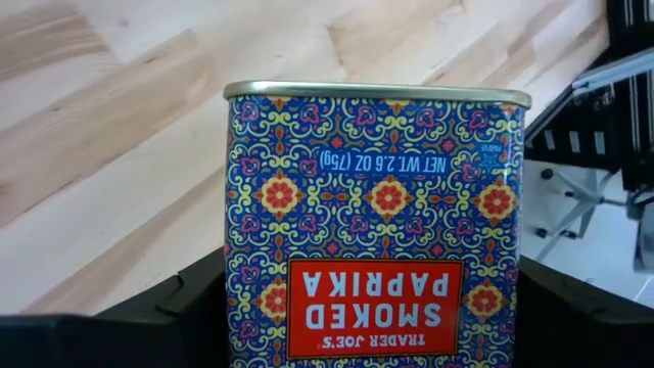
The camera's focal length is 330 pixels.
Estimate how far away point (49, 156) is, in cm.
19.4
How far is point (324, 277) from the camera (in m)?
0.068
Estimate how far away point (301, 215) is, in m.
0.067
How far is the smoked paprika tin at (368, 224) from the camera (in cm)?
6.8
